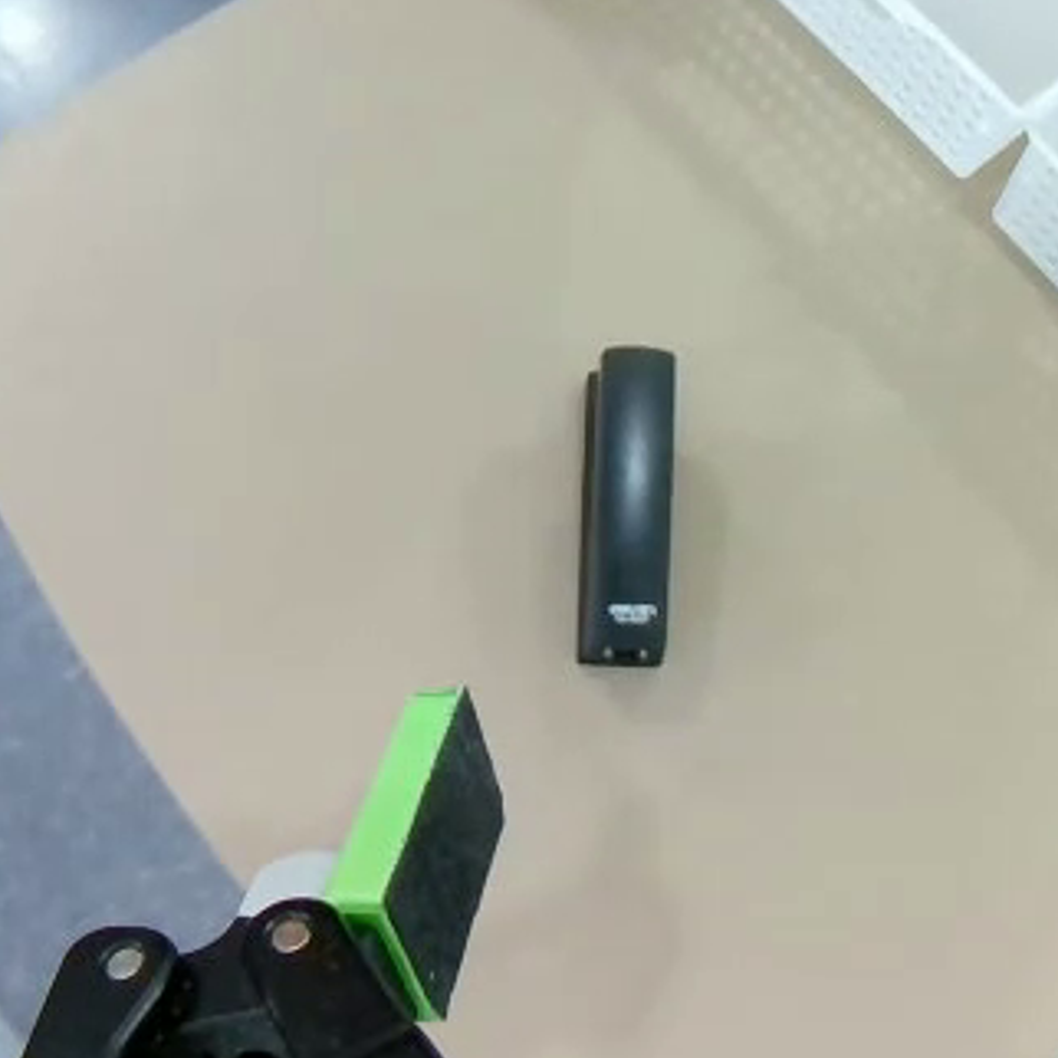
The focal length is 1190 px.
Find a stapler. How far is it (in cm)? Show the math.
Location: (625, 507)
Edge pixels: (622, 666), (631, 347)
Span in pixels = sqrt((631 - 622)^2 + (666 - 347)^2) = 319 px
Physical span: about 11.6 cm
Distance = focal length * physical span / span in pixels = 1190 * 11.6 / 319 = 43.3 cm
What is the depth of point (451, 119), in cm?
52.6
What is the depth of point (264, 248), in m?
0.488
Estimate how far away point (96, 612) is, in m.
0.417
